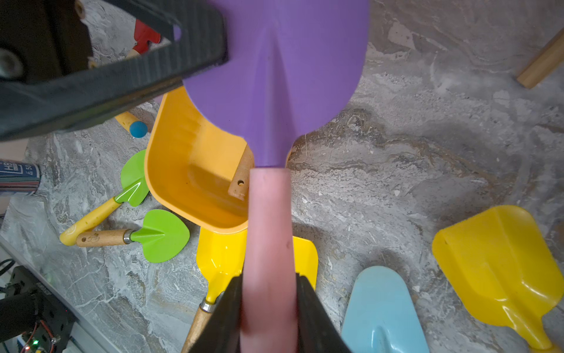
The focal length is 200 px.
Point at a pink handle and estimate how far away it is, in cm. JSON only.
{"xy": [268, 238], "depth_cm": 7.4}
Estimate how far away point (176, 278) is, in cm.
28.2
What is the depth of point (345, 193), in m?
0.222
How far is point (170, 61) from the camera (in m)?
0.067
